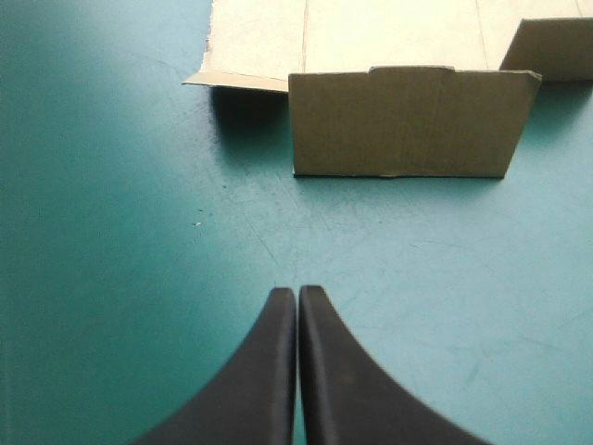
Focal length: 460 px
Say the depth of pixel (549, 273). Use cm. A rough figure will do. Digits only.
34
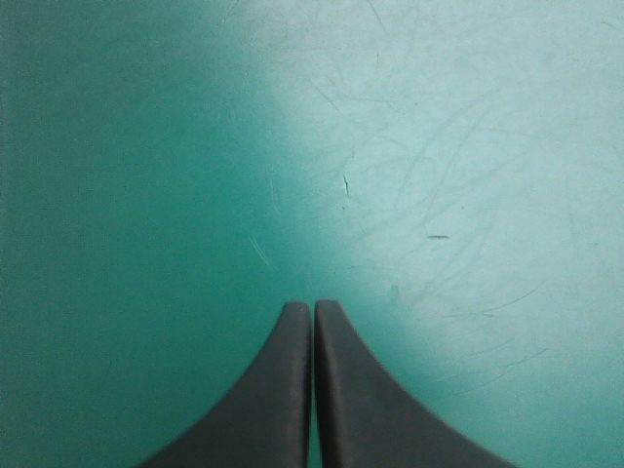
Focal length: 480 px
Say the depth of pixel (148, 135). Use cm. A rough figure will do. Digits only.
25
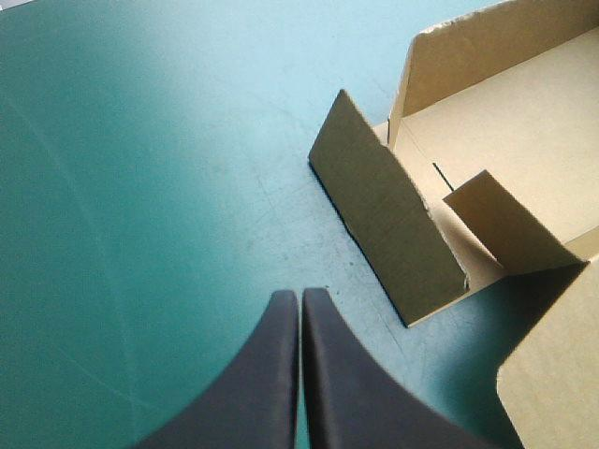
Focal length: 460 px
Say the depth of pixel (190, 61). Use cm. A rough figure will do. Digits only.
49
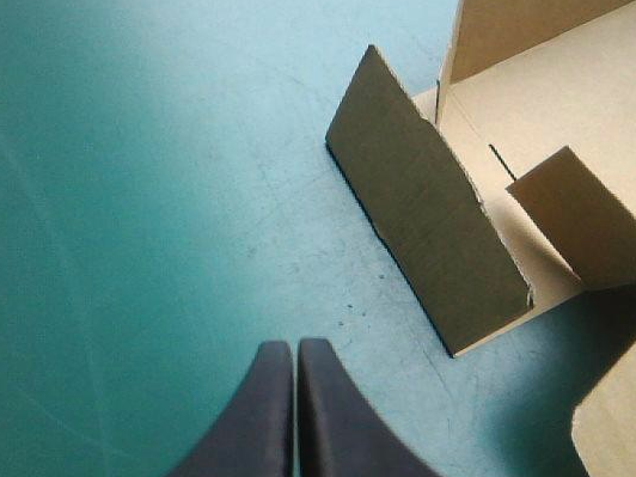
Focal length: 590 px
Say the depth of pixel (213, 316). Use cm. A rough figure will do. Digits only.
39
